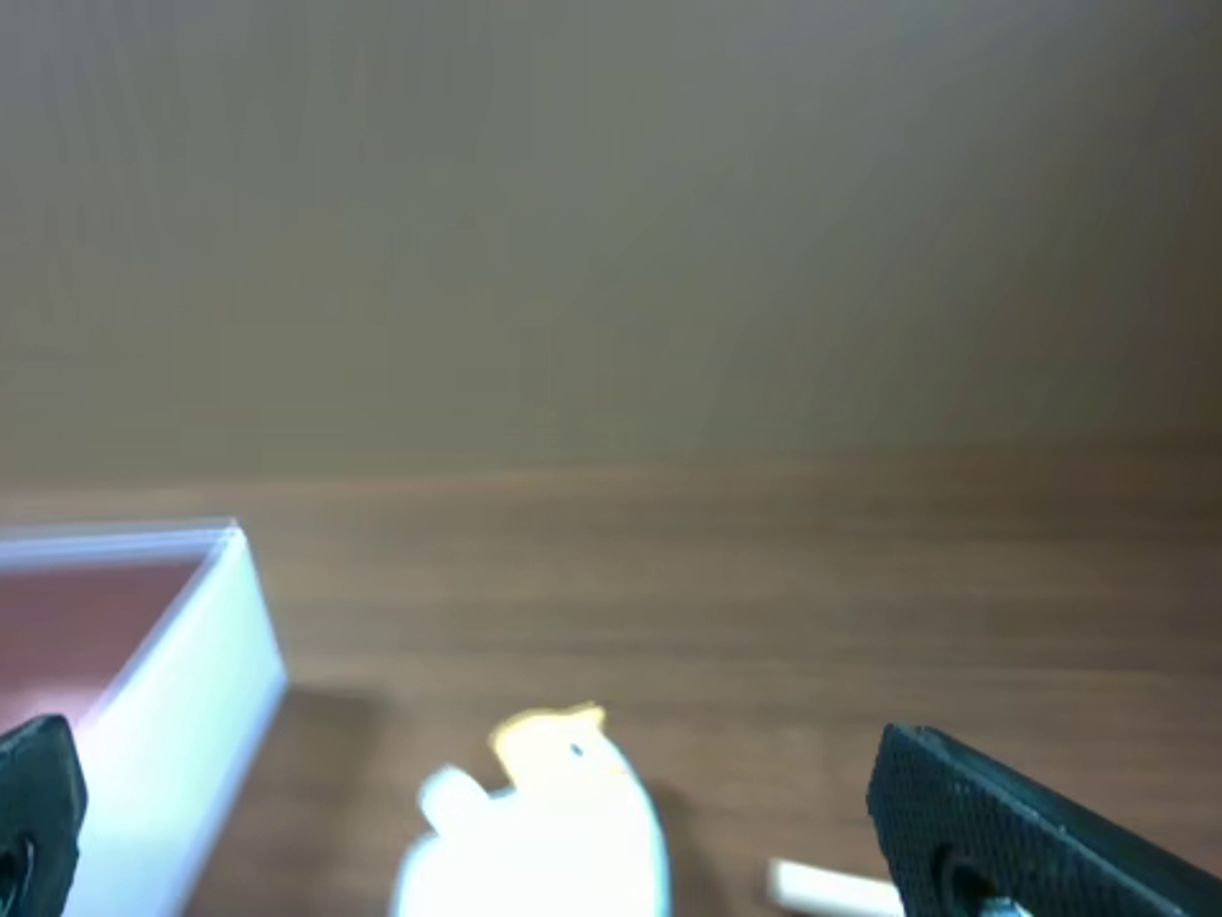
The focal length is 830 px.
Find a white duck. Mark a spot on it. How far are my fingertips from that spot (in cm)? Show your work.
Where the fingertips would meet: pixel (497, 759), depth ~ 9.5 cm
White duck: pixel (543, 849), depth ~ 24.6 cm
Ahead = object depth - fingertip depth = 24.6 - 9.5 = 15.1 cm
Right of the fingertips ~ 1.4 cm
Down from the fingertips ~ 8.3 cm
Total distance = sqrt(ahead**2 + right**2 + down**2) = sqrt(15.1**2 + 1.4**2 + 8.3**2) = 17.3 cm
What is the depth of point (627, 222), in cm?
56.7
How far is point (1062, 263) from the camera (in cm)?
53.7
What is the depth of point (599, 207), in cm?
56.4
